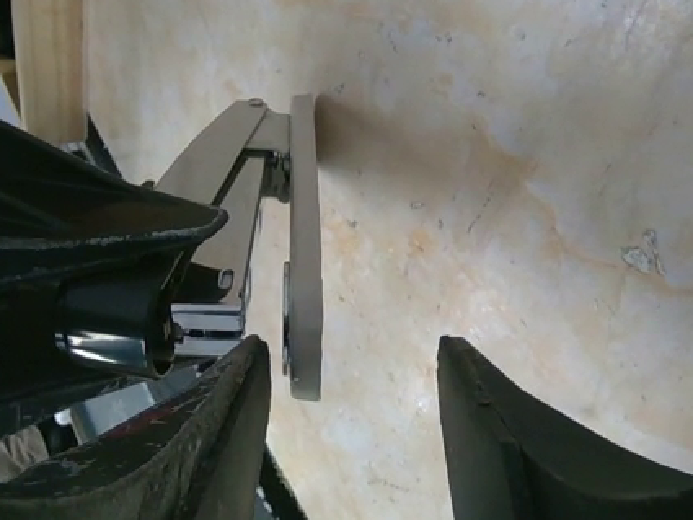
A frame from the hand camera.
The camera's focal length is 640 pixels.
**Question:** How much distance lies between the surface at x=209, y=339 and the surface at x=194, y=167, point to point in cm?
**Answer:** 7.8 cm

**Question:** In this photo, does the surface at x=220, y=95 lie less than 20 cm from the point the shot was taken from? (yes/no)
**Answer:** No

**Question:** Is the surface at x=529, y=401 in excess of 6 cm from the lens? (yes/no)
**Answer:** Yes

